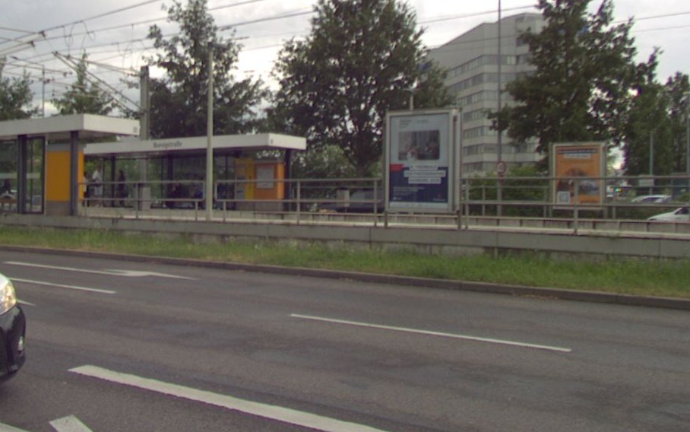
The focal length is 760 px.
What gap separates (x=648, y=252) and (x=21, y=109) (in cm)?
5693

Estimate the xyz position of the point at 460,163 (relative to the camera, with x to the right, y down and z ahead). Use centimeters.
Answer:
(199, -92, 1434)

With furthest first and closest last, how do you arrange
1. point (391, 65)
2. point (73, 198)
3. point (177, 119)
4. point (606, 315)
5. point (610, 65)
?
point (177, 119)
point (391, 65)
point (610, 65)
point (73, 198)
point (606, 315)

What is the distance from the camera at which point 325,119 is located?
41334 millimetres

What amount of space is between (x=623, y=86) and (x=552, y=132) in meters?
3.48

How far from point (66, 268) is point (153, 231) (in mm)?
4045

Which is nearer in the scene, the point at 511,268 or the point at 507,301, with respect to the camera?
the point at 507,301

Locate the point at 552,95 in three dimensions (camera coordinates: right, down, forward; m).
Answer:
(8.93, -5.24, 36.26)

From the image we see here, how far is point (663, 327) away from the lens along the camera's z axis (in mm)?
8822

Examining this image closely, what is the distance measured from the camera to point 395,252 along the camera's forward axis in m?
14.8

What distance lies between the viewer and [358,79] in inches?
1566

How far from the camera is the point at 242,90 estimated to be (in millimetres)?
49147

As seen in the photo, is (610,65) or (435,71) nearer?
(610,65)

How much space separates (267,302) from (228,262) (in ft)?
13.6

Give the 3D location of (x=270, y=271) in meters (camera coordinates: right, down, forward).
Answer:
(-1.29, 0.93, 13.16)

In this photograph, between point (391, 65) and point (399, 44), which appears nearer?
point (391, 65)

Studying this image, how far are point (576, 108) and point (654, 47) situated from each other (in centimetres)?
500

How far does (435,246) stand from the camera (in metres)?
14.4

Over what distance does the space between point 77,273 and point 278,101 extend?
31614mm

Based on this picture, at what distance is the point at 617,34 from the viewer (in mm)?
35746

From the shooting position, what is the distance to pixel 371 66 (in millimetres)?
38846

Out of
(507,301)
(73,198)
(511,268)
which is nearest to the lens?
(507,301)

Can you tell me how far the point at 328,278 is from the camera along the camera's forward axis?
496 inches
